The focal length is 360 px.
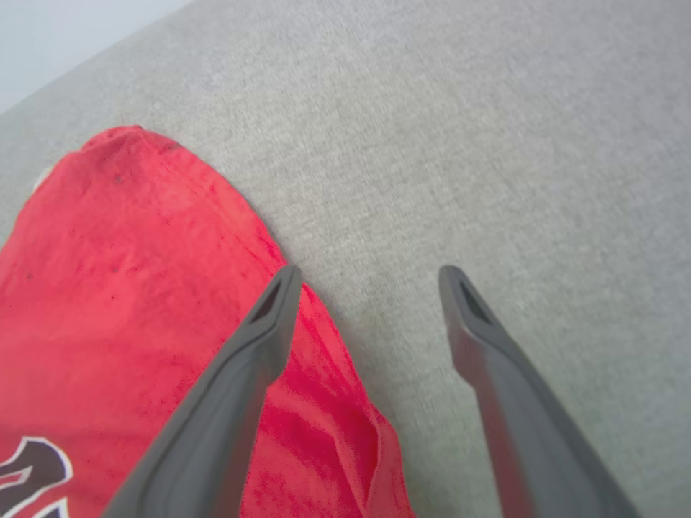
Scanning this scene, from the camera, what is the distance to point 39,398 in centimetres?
17.6

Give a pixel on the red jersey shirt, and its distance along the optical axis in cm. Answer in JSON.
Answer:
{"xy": [122, 288], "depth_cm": 18.6}

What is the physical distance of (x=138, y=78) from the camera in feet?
0.957

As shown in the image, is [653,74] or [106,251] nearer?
[653,74]

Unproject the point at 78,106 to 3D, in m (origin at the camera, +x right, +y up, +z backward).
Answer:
(-0.236, 0.135, -0.313)

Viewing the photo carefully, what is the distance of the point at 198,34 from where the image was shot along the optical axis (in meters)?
0.295

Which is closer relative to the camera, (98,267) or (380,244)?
(380,244)

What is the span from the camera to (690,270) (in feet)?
0.384

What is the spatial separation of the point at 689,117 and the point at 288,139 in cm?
18.9

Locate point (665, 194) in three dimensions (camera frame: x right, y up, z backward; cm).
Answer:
(12.7, 2.6, -12.9)

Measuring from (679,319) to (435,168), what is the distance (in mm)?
110

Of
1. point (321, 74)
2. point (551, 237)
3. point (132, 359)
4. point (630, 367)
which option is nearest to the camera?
point (630, 367)

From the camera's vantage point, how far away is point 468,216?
15.0cm

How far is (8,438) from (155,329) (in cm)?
9.1

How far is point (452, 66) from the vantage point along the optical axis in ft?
0.601

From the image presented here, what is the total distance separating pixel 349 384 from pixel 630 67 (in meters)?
0.194

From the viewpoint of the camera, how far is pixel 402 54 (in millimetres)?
198

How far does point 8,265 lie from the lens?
0.694 ft
